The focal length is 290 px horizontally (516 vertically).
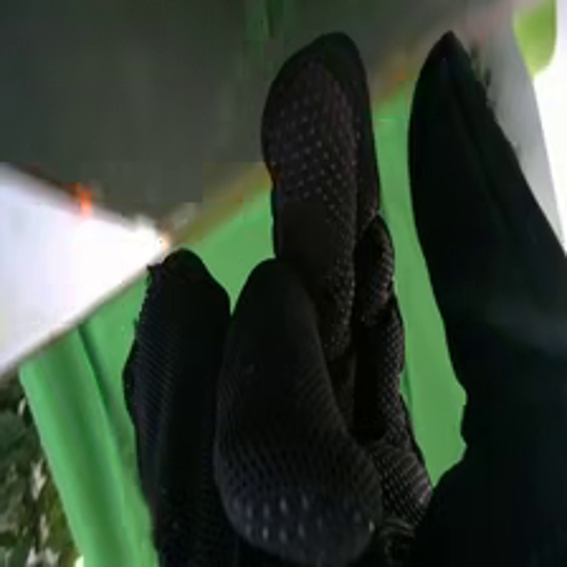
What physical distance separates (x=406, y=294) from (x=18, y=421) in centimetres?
288.2

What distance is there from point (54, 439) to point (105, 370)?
0.767 ft

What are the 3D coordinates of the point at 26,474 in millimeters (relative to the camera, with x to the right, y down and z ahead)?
(-2113, 884, 2309)

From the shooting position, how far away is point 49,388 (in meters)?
1.183

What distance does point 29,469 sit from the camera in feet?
7.593

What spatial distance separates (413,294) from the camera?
4.175ft

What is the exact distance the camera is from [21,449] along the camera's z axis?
7.384ft

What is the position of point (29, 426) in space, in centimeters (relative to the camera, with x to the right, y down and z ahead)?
(-206.0, 65.3, 227.0)

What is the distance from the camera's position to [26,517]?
7.568ft

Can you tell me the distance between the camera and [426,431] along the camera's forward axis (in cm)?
130.0

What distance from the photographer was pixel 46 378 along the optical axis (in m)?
1.181

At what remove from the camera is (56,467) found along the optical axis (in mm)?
1183

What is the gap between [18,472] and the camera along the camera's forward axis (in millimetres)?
2277

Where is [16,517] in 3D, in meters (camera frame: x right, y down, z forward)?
(-2.150, 1.059, 2.269)

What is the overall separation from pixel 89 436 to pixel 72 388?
13.8cm
